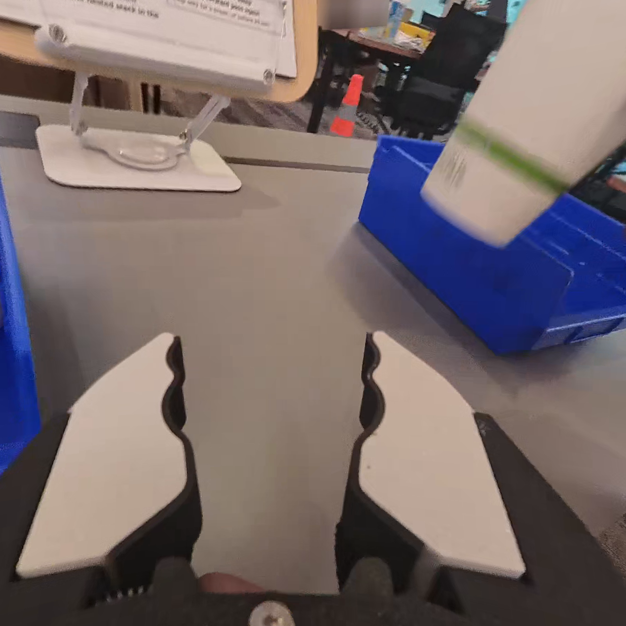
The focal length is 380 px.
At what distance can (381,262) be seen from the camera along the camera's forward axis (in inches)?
18.62

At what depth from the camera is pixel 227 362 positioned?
27.5 cm

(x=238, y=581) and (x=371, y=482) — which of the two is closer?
(x=371, y=482)

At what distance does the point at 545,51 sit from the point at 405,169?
267 mm

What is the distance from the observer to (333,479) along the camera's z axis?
0.226 metres

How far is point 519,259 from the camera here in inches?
13.99

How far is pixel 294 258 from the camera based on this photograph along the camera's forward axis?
42.3cm

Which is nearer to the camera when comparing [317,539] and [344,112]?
[317,539]

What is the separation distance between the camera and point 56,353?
9.25 inches

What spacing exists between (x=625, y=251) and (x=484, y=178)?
0.360 meters

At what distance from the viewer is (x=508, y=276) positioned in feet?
1.199

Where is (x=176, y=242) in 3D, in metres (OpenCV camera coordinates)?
(-0.138, -0.067, 0.378)

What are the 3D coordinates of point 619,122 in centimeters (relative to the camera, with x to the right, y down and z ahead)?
(13.3, -8.1, 19.5)

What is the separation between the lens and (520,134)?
8.13 inches

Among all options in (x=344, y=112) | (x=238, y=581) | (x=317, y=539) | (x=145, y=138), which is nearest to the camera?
(x=238, y=581)

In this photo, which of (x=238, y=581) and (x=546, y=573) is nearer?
(x=546, y=573)

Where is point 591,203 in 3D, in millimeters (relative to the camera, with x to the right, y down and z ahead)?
(1530, -579, 2386)

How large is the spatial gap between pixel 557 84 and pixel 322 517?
237 millimetres

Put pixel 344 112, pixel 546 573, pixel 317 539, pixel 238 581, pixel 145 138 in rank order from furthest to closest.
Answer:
pixel 344 112 → pixel 145 138 → pixel 317 539 → pixel 238 581 → pixel 546 573

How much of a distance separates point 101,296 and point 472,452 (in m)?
0.293

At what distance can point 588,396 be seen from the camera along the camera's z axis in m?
0.379

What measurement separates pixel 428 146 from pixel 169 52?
1.068ft

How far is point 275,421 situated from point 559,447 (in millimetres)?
233
